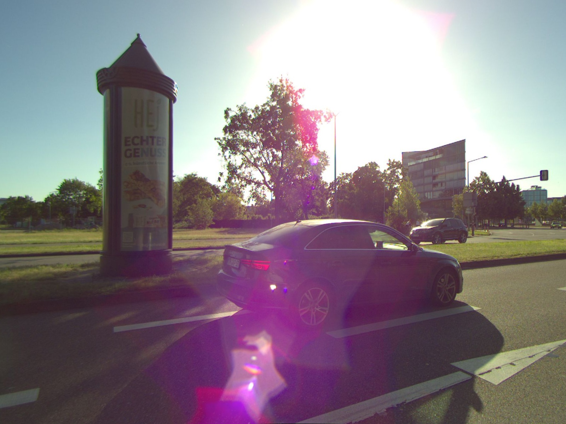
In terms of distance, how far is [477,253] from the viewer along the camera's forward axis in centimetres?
1129

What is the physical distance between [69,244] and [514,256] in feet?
74.4

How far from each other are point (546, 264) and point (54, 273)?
1330cm

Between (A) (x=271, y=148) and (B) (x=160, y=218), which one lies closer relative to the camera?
(B) (x=160, y=218)

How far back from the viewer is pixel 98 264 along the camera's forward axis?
9.25 m

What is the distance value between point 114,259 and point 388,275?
5.67 meters

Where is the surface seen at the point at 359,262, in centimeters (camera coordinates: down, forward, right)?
(68, 487, 108)

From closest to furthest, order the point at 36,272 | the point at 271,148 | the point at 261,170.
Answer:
1. the point at 36,272
2. the point at 261,170
3. the point at 271,148

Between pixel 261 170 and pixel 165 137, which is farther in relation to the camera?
pixel 261 170

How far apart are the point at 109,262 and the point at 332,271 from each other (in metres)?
5.25

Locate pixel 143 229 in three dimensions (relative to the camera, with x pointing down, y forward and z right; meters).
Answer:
(0.36, 7.79, -3.04)

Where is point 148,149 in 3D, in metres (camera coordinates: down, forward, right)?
(-1.31, 7.87, -2.95)

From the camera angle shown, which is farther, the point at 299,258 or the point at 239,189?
the point at 239,189

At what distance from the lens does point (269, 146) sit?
26183 mm

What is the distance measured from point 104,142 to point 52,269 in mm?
2971

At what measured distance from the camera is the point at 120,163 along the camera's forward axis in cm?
767

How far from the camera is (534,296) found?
6145 millimetres

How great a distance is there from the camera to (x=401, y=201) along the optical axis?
46.4 metres

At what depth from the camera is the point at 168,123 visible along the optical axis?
849cm

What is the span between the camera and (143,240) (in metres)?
7.77

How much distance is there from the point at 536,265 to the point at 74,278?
1195cm

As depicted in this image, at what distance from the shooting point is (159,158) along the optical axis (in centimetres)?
808

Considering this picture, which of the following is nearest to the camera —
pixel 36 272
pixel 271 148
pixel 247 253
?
pixel 247 253
